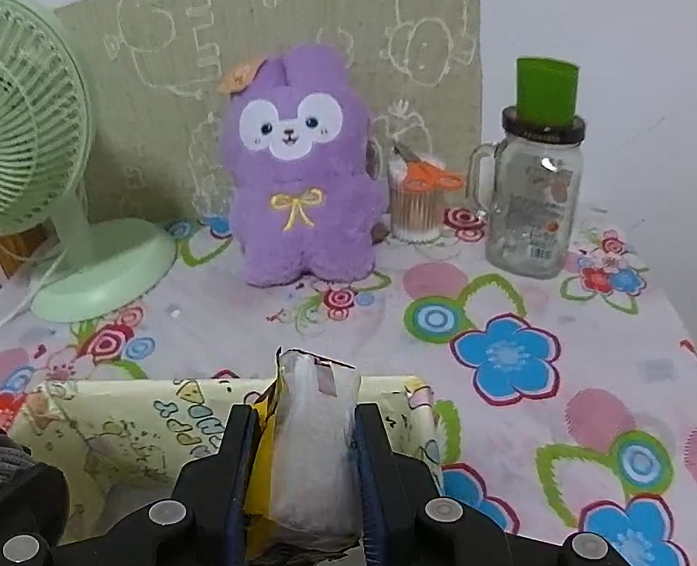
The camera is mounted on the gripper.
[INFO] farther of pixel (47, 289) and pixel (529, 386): pixel (47, 289)
